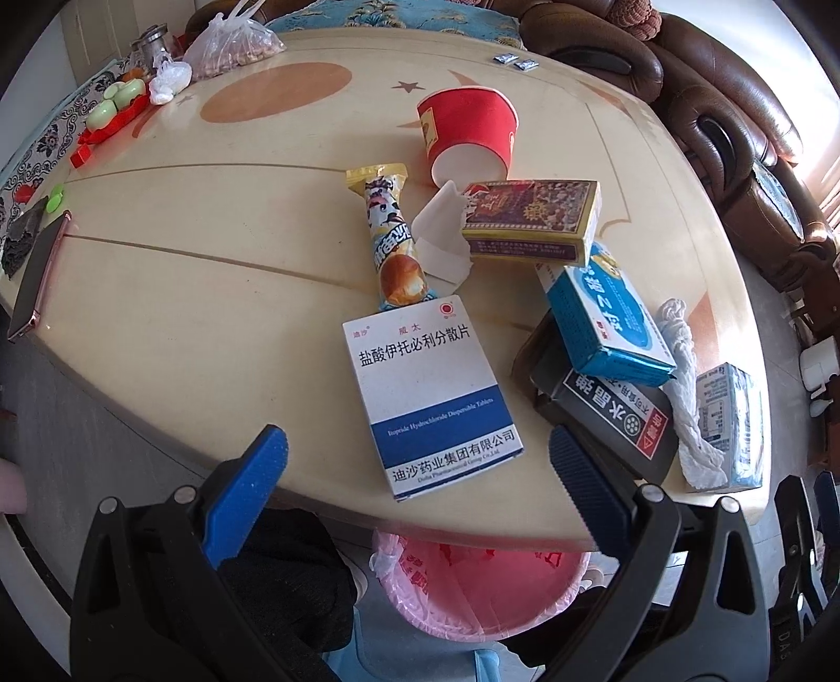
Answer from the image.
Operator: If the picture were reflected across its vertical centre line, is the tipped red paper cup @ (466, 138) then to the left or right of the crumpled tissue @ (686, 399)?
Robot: right
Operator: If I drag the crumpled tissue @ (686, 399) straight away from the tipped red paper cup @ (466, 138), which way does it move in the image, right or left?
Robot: right
